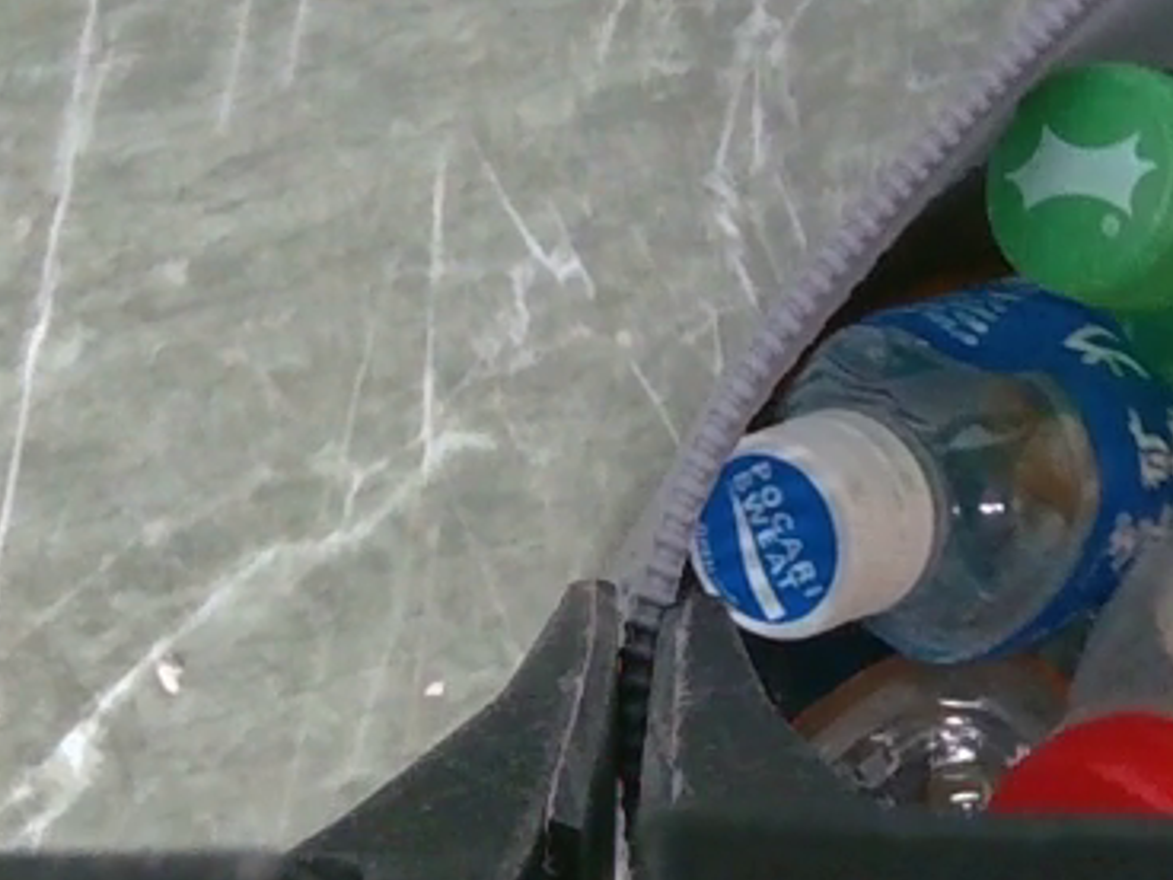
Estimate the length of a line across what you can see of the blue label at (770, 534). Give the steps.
Physical span ~ 2.1 cm
Edge pixels: (744, 615), (794, 466)
Span in the image = sqrt((794 - 744)**2 + (615 - 466)**2) = 157 px
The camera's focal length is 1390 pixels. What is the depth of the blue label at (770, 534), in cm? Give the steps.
Depth = focal length * physical span / span in the image = 1390 * 2.1 / 157 = 18.6 cm
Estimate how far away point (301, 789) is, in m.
0.409
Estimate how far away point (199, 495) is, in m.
0.414
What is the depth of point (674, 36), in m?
0.474
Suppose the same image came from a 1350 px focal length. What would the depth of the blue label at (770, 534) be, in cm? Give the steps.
Depth = focal length * physical span / span in the image = 1350 * 2.1 / 157 = 18.1 cm
